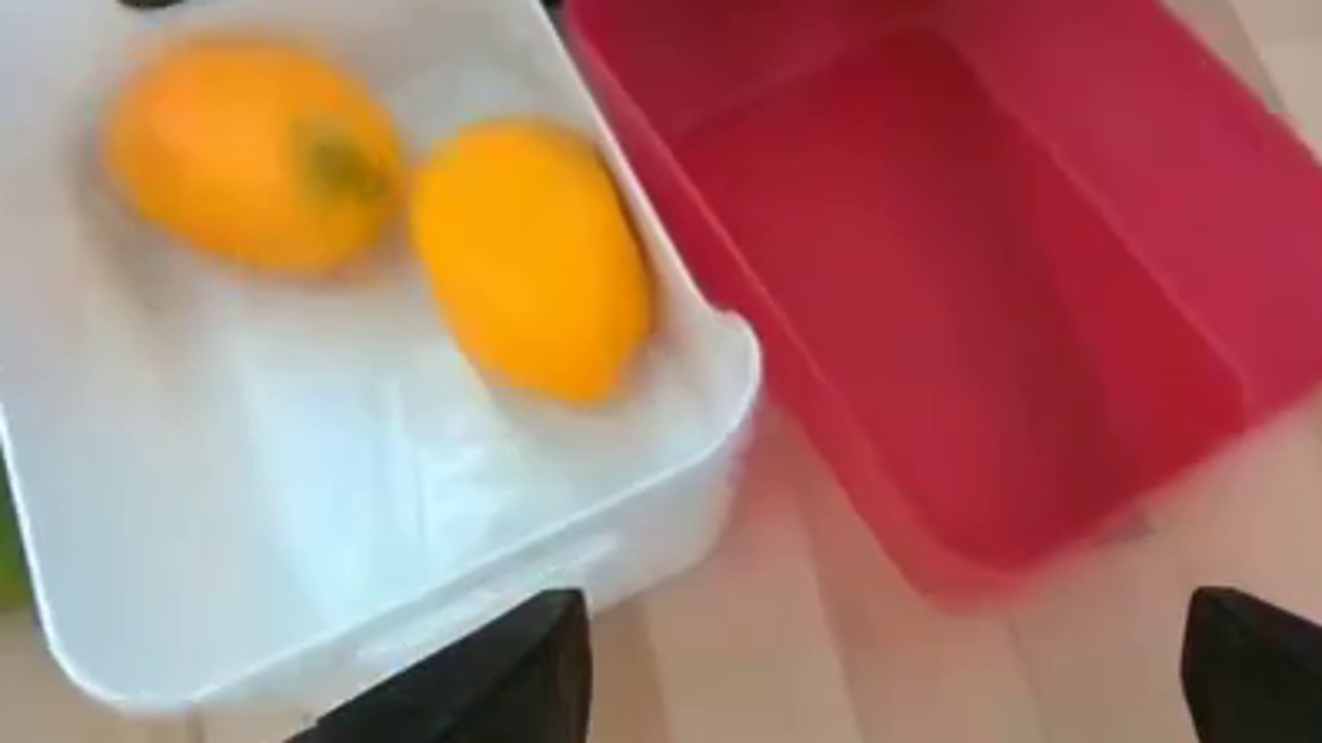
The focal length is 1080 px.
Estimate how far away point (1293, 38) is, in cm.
34.1
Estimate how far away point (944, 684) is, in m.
0.266
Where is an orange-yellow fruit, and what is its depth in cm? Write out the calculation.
Position in the image: (251, 134)
Endpoints: (206, 248), (305, 52)
Span in pixels = sqrt((305 - 206)**2 + (248 - 52)**2) = 220 px
Actual span ~ 5.9 cm
Depth = focal length * actual span / span in pixels = 1080 * 5.9 / 220 = 29.0 cm
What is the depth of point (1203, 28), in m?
0.343
